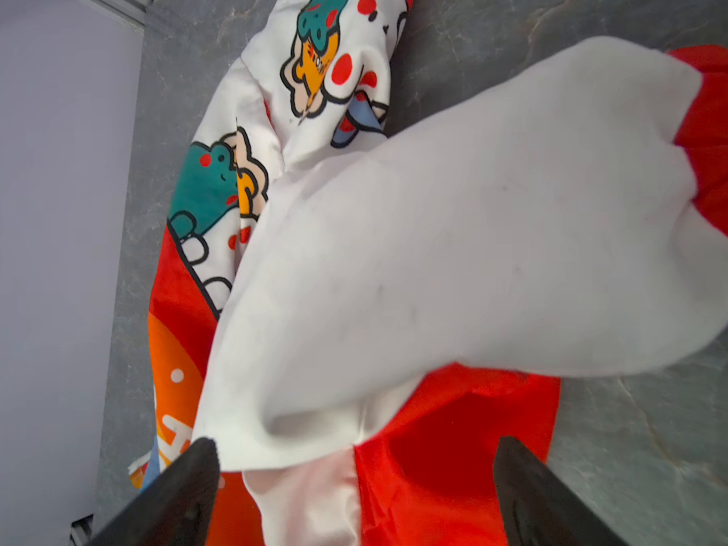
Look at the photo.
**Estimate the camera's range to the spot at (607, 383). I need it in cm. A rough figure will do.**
14 cm

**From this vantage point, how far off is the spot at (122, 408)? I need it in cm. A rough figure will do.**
43 cm

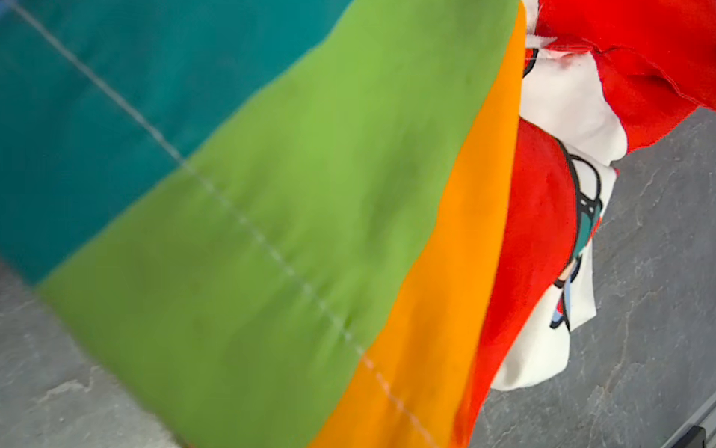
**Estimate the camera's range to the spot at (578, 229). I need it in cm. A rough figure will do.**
25 cm

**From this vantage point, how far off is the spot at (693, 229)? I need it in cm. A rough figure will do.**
51 cm

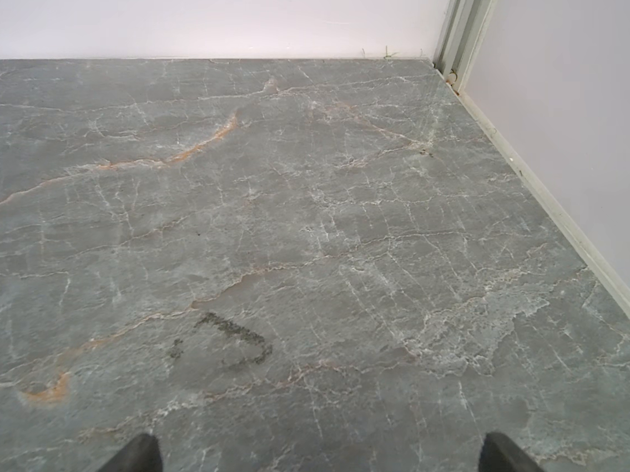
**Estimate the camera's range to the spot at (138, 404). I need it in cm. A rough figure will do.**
17 cm

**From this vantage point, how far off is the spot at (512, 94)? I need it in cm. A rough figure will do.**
37 cm

